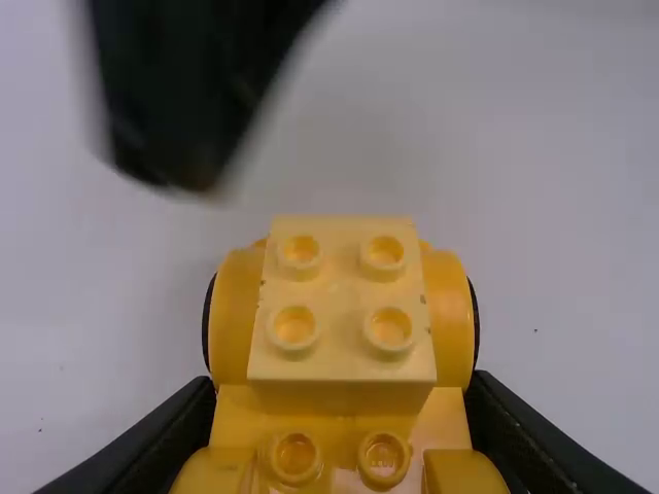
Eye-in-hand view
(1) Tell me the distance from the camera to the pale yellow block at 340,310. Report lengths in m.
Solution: 0.069
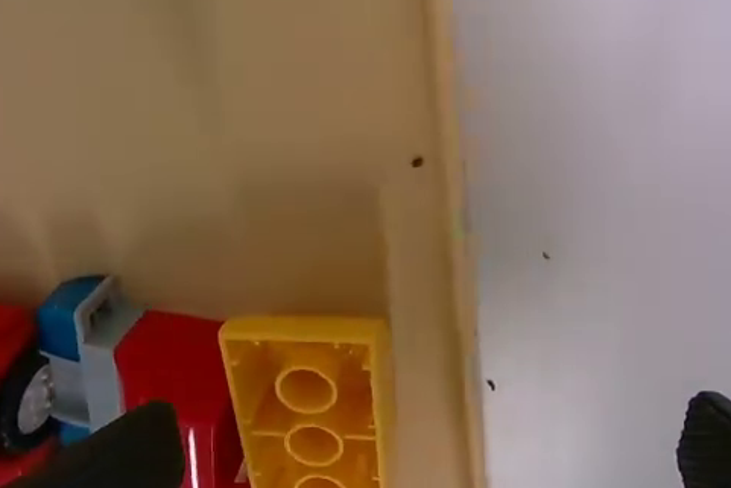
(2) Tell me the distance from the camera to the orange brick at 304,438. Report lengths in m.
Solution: 0.137
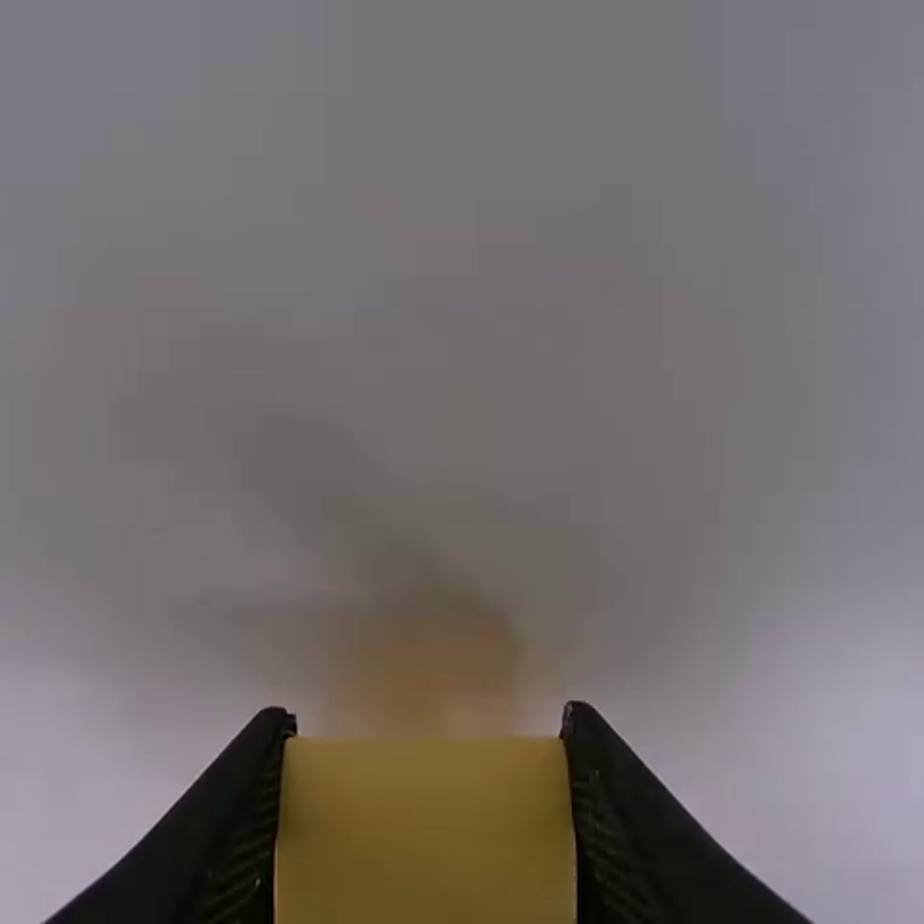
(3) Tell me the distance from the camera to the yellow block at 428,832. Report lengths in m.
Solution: 0.081
